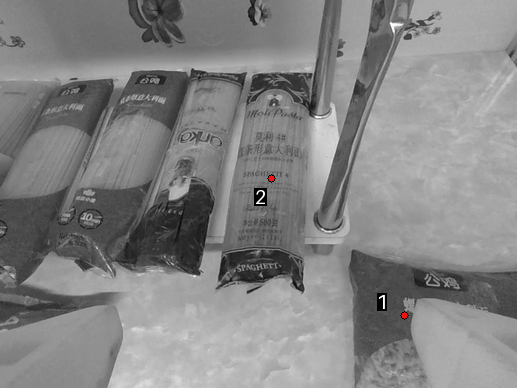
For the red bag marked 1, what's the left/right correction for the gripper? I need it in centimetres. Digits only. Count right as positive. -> +12.9
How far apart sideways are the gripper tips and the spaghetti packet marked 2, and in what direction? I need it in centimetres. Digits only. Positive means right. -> +0.8
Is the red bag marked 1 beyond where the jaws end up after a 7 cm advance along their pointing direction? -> Yes.
